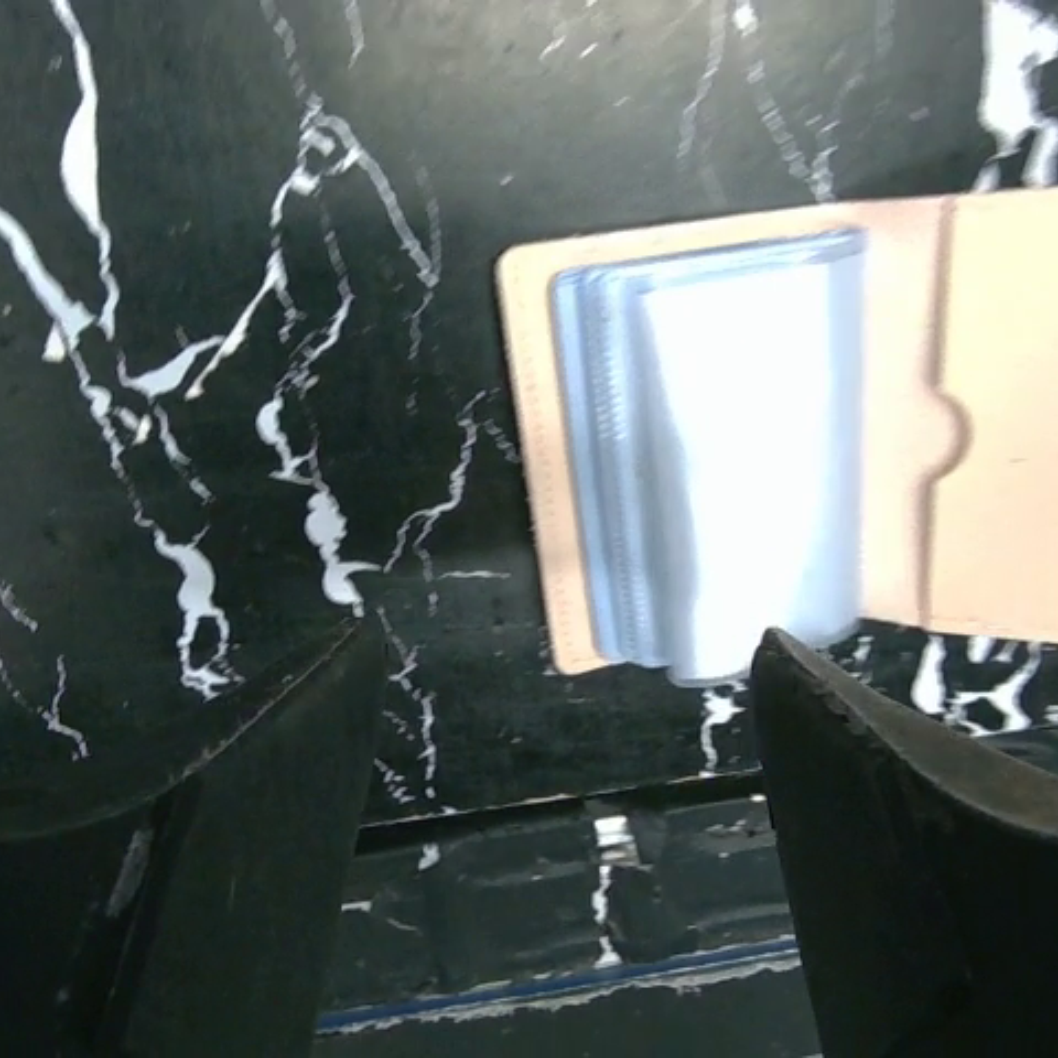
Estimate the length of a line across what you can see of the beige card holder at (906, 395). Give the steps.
Real size ≈ 10.1 cm
Edges: (891, 201), (925, 627)
Size in the image = √((925 − 891)² + (627 − 201)²) = 427 px
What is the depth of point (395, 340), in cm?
18.9
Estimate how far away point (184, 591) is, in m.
0.203
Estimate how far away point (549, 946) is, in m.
0.270
